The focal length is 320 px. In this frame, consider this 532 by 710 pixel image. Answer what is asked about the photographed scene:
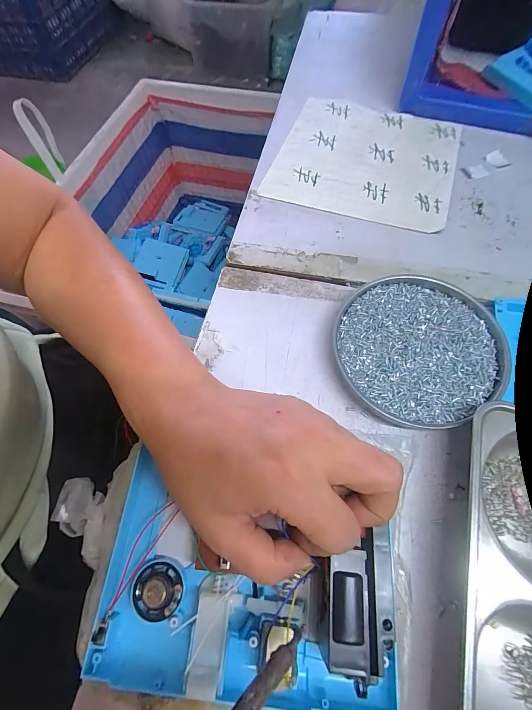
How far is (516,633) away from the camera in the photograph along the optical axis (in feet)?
0.649

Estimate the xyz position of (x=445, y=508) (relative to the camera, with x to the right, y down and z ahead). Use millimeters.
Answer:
(130, 111, 234)

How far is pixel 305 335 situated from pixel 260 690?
0.762 ft

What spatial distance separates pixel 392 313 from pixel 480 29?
491 mm

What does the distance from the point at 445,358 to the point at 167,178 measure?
1243mm

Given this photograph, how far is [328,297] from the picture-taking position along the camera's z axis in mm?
318

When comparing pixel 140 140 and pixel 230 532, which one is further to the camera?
pixel 140 140

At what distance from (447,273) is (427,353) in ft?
0.315

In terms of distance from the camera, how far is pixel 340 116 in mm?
443

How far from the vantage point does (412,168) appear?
1.265ft

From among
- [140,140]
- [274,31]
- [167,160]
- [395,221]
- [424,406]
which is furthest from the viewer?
[274,31]

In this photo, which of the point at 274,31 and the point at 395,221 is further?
the point at 274,31

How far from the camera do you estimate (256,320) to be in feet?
1.011

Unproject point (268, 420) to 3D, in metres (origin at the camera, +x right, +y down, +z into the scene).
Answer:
(0.001, 0.034, 0.165)

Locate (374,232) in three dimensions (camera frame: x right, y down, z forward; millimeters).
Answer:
(115, -130, 343)

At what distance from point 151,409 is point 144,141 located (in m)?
1.110

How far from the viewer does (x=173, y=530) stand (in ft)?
0.676

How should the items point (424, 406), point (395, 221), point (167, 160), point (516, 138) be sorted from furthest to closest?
1. point (167, 160)
2. point (516, 138)
3. point (395, 221)
4. point (424, 406)

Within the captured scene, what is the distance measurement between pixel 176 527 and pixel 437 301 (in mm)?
277

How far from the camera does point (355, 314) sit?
28.7cm

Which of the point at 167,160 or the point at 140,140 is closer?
the point at 140,140

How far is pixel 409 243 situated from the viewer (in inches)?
13.12

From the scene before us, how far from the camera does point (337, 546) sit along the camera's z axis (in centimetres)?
14.7
